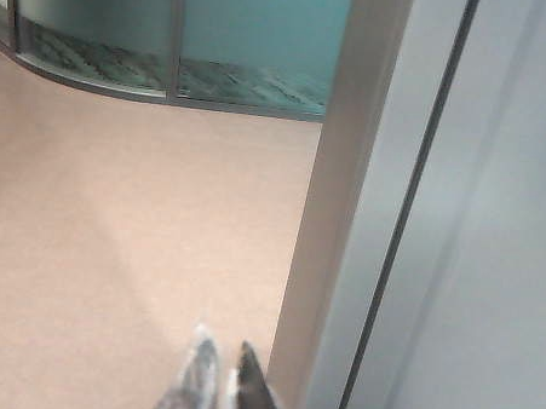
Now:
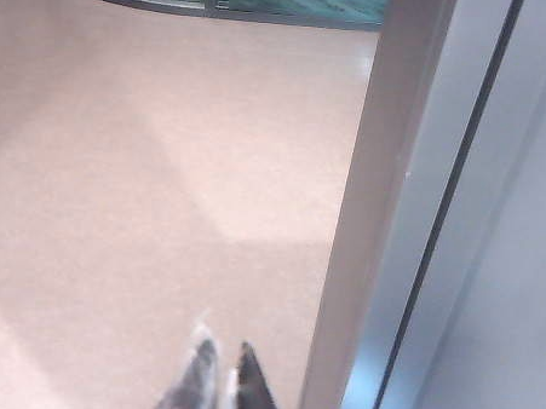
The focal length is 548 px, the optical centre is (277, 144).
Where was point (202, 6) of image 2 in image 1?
[164, 94]
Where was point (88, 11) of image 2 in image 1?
[50, 96]
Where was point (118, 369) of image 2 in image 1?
out of view
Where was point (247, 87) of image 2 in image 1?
[203, 180]
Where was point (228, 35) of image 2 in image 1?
[187, 124]
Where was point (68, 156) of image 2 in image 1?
[18, 255]
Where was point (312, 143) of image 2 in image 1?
[264, 240]
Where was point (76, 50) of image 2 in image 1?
[35, 137]
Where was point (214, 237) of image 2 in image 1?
[161, 345]
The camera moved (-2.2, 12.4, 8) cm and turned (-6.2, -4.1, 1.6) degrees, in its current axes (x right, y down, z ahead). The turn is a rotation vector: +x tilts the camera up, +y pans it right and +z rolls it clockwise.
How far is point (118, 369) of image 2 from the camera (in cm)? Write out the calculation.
Match in image 1: out of view, so can't triangulate
Depth ~ 105.3 cm
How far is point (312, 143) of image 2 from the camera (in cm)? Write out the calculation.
Match in image 1: (264, 240)
Lens distortion: small
Without the rotation = (264, 240) rotated by (6.2, 4.1, -1.6) degrees = (305, 180)
Parallax in y = 180 - 143 = 37 px
Pixels from centre = 180 - 144 = 36 px
Depth = (focal length * move down - pixels from centre * move ahead) / parallax = (548 * 12.4 - 36 * 8) / 37 = (6795.2 - 288) / 37 = 6507.2 / 37 = 175.9 cm
